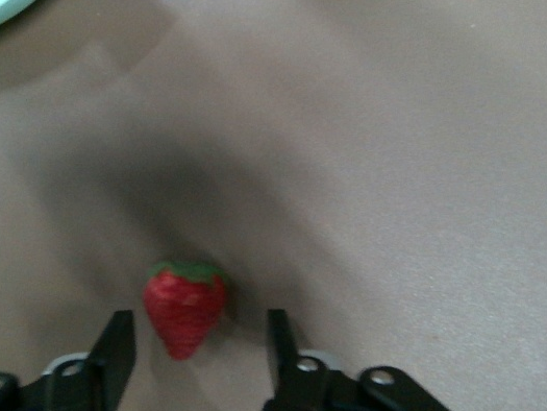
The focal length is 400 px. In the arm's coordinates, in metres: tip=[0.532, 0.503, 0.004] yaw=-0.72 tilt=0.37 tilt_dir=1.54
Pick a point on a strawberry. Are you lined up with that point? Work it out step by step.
Strawberry: at (185, 292)
Where the gripper would land: (200, 331)
Gap right in the image ≈ -0.002 m
Gap up in the image ≈ 0.017 m
Image right, in the arm's axes = (cos(yaw), sin(yaw)) = (cos(-0.72), sin(-0.72)) = (0.752, -0.659)
Image up, in the arm's axes = (-sin(yaw), cos(yaw)) = (0.659, 0.752)
Move = gap right × image right + gap up × image up = -0.002 × (0.752, -0.659) + 0.017 × (0.659, 0.752) = (0.010, 0.014) m
Target = tip + move = (0.532, 0.503) + (0.010, 0.014) = (0.542, 0.517) m
Length of the move = √(0.010² + 0.014²) = 0.017 m
Lined up (within 0.02 m)? 0.017 < 0.02, so yes
